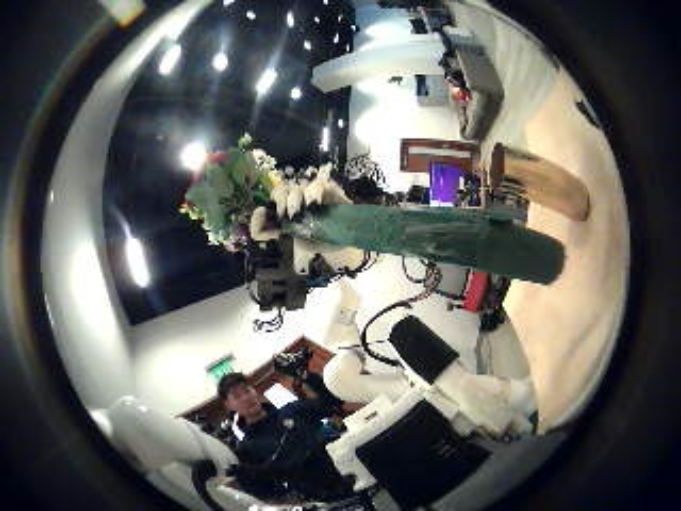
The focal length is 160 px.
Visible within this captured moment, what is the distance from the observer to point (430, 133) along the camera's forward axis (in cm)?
284.5

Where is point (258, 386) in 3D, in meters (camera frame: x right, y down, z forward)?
(-0.748, 1.309, 1.168)

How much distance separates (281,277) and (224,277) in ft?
9.688

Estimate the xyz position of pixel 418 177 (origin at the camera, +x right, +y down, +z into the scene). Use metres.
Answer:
(1.908, -1.706, 3.300)

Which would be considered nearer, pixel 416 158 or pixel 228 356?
pixel 228 356

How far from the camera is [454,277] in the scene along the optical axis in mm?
1564

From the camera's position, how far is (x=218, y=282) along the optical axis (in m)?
2.348

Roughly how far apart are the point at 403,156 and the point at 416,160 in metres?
0.324

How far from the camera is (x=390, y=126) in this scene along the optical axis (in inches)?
128.47

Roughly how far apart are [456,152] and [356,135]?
2572mm

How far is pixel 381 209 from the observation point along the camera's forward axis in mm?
115

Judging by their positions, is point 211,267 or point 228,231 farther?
point 211,267

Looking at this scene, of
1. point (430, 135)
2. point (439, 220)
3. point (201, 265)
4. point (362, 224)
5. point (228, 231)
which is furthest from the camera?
point (430, 135)

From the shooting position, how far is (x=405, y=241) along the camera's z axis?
0.102 meters

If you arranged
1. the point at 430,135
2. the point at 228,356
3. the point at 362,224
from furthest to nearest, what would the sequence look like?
the point at 430,135, the point at 228,356, the point at 362,224

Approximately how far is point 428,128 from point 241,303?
520.6 cm

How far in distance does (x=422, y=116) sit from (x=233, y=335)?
5.516m

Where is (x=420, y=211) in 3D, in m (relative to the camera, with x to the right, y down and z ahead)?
(0.056, -0.026, 0.098)

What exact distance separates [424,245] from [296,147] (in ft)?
12.233

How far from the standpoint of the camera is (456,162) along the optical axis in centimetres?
279.3

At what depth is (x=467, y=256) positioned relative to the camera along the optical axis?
0.252 feet

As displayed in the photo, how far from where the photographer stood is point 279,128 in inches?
99.16

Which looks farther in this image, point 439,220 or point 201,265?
point 201,265
